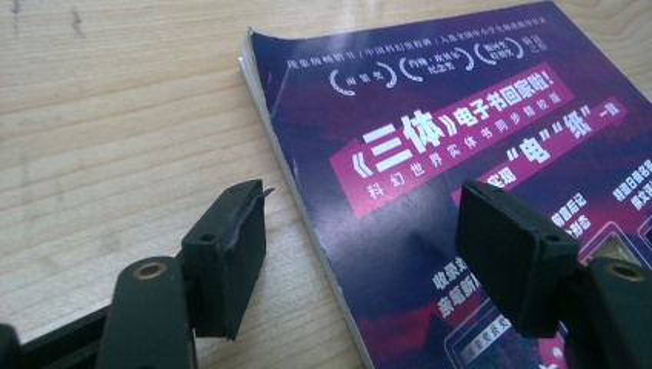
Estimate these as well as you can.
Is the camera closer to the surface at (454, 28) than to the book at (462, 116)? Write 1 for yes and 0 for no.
0
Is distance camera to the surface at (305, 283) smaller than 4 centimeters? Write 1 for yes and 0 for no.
0
